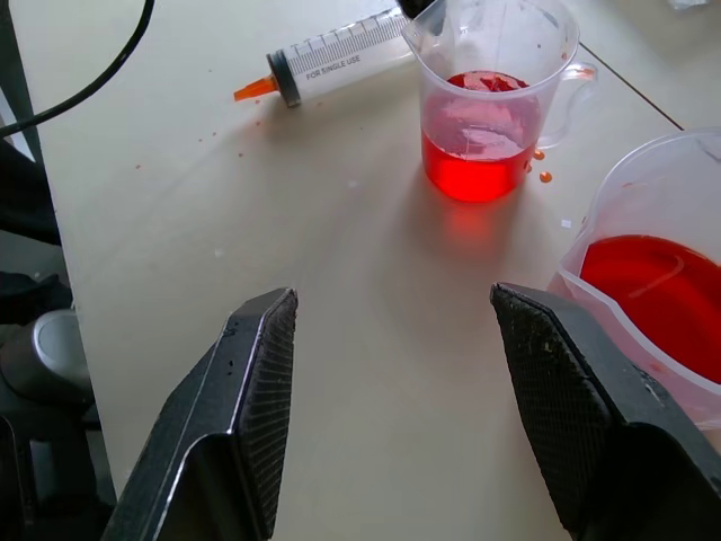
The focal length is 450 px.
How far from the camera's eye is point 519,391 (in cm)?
8.7

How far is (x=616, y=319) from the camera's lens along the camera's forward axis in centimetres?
14.2

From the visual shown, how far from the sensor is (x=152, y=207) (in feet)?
0.969

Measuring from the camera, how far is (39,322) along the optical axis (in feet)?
1.202

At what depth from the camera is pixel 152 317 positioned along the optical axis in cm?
26.3

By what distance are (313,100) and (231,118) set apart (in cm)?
6.1

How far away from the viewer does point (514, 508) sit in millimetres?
196

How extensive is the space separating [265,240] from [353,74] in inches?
5.28

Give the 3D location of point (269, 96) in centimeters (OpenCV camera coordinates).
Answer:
(-6.1, -12.7, 32.4)

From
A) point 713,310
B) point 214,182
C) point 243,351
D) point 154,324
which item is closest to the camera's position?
point 243,351

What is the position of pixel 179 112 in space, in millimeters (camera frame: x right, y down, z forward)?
(-129, -117, 328)

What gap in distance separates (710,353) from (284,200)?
0.796 feet

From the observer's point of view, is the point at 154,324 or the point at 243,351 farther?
the point at 154,324

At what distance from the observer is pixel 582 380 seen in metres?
0.063

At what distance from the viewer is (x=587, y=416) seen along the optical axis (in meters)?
0.062

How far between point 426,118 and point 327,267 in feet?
0.326

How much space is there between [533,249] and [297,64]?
7.52 inches

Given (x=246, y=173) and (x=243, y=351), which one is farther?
(x=246, y=173)

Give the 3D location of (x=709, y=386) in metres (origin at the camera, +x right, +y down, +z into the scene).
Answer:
(0.110, 0.036, 0.135)

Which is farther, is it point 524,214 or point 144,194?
point 144,194

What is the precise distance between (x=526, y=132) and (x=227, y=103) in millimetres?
215

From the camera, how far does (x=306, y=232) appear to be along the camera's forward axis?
0.273 meters

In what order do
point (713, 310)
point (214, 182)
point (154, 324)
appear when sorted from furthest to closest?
point (214, 182)
point (154, 324)
point (713, 310)
